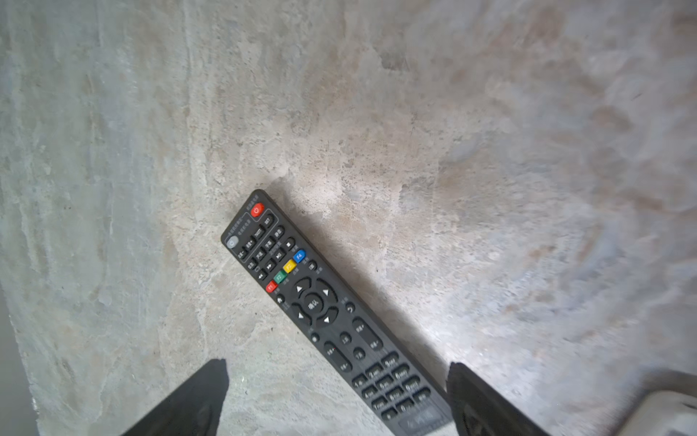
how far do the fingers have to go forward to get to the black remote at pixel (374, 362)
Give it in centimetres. 3.7 centimetres
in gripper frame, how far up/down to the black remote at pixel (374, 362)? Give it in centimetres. down by 4.4 centimetres
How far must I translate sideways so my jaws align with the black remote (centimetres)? right by 2.4 centimetres
